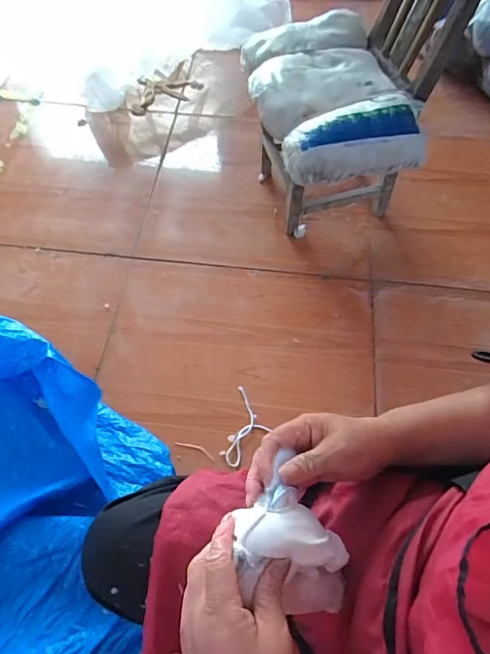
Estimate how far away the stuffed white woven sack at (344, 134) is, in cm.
89.8
